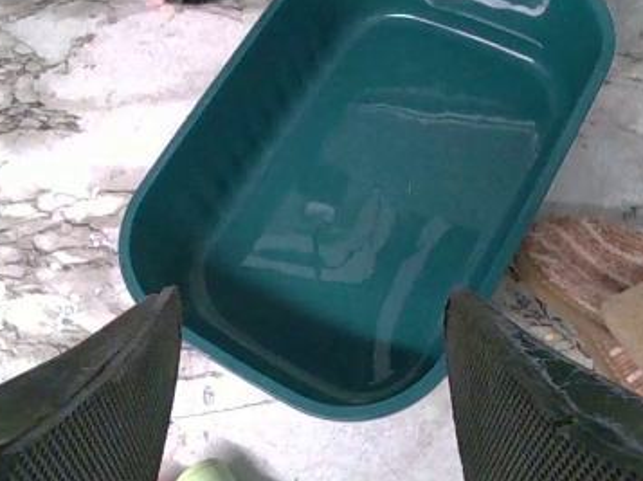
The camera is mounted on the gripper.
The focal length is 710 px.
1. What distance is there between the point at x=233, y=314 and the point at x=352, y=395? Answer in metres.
Looks like 0.075 m.
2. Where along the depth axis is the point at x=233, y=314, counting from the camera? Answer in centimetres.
The depth is 36.7 cm.
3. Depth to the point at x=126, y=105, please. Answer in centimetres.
It's roughly 43.7 cm from the lens.
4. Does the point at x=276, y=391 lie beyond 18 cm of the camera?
yep
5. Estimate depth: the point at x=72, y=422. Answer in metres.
I'd say 0.085 m.
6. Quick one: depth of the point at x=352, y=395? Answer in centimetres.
It's about 34.3 cm away.
